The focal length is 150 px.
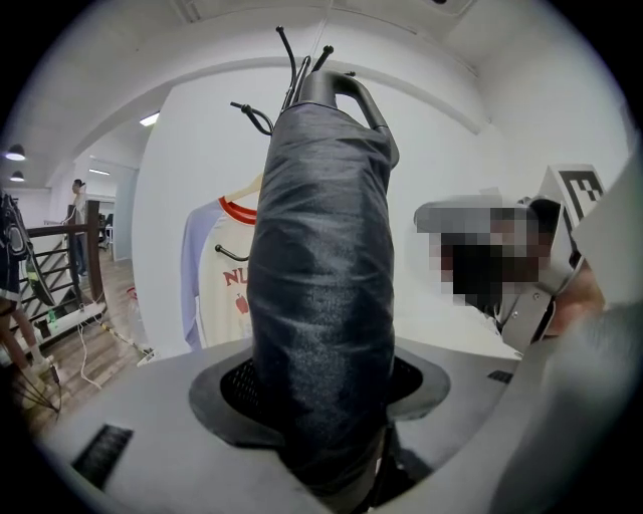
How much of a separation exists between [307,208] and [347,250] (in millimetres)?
24

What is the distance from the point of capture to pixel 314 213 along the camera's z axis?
0.062 meters

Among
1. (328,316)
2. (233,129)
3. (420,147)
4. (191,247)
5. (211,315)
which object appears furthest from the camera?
(420,147)

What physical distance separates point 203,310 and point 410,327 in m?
0.855

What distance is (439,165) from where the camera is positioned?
0.599 metres

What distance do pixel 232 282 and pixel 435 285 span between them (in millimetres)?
829

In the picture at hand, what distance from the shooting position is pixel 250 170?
0.558 meters

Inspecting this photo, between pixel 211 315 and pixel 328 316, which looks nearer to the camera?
pixel 328 316

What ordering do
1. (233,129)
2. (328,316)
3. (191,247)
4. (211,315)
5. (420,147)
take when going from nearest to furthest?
1. (328,316)
2. (191,247)
3. (211,315)
4. (233,129)
5. (420,147)

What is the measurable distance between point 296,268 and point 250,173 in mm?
681

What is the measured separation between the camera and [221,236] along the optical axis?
14.68 inches

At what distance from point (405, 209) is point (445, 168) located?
0.366 m

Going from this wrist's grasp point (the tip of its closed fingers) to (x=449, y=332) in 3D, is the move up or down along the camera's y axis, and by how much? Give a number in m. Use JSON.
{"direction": "down", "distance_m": 0.331}

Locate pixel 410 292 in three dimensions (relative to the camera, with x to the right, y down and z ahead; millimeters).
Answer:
(411, 165, 636)

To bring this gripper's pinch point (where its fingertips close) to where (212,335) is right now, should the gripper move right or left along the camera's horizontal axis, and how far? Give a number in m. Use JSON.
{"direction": "left", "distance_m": 0.371}

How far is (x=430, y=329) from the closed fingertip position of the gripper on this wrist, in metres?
0.790

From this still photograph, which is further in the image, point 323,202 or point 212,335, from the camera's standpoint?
point 212,335

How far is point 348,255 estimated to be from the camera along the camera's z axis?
6.0cm

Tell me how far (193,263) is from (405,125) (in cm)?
111.8

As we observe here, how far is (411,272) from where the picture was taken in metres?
0.633

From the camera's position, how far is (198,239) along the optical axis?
345 millimetres

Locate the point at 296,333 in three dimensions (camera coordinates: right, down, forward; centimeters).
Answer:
(-1.0, 3.0, 5.5)

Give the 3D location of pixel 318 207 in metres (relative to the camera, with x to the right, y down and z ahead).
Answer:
(-0.001, -0.021, 0.062)

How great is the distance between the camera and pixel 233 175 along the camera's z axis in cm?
54.5

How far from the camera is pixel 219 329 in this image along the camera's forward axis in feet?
1.360

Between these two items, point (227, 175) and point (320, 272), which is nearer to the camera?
point (320, 272)

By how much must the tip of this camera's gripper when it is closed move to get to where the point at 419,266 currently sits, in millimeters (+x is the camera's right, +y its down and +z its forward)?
(441, -10, 516)
